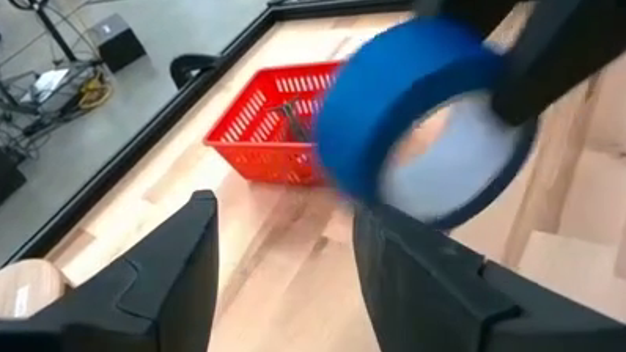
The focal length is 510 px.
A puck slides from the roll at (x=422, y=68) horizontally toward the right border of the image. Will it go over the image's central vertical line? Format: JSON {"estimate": "no"}
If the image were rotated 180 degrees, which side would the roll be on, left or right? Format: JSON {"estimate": "left"}
